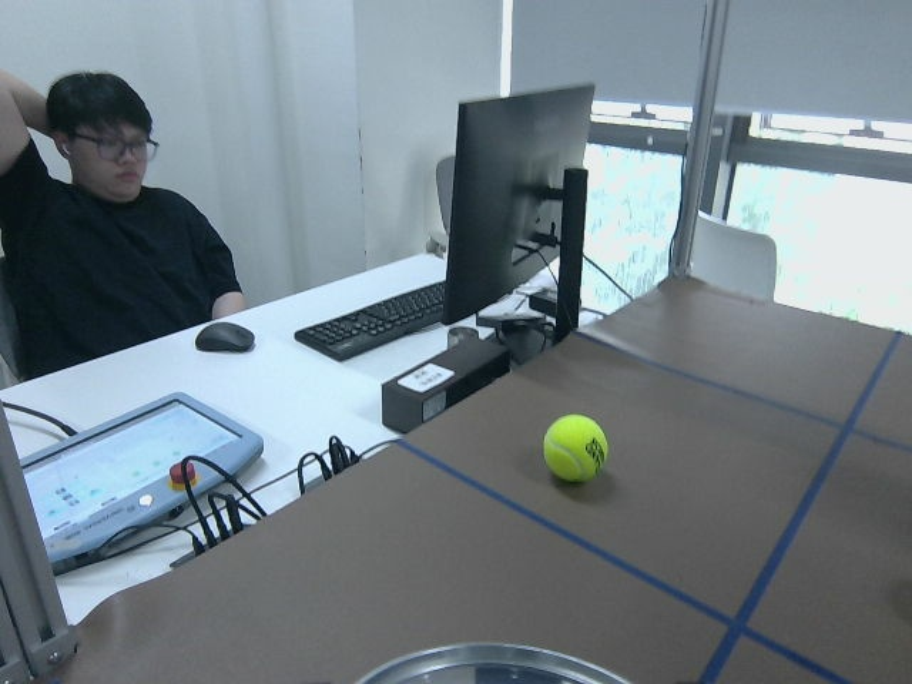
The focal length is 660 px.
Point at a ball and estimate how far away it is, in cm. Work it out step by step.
Position in the image: (574, 438)
Opposite edges: (575, 415), (575, 480)
Size in the image = 480 - 415 = 65 px
Physical size ≈ 6.8 cm
Depth = focal length · physical size / size in the image = 660 · 6.8 / 65 = 69.0 cm
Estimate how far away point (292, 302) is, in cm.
142.9
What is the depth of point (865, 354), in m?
1.019
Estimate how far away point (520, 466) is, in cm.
73.3
